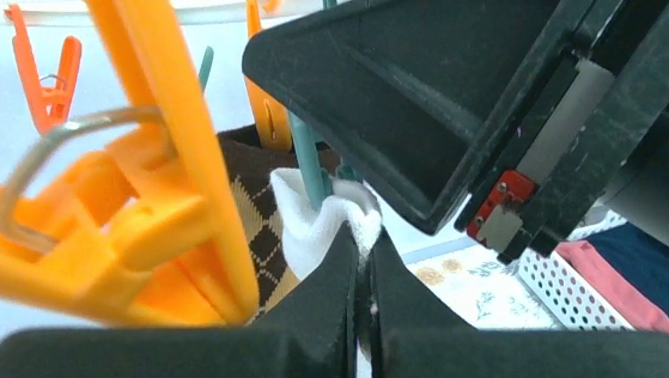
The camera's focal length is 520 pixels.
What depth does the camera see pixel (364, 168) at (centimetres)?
Maybe 13 centimeters.
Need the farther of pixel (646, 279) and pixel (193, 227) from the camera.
Pixel (646, 279) is the more distant one.
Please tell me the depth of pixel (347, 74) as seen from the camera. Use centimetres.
13 centimeters from the camera.
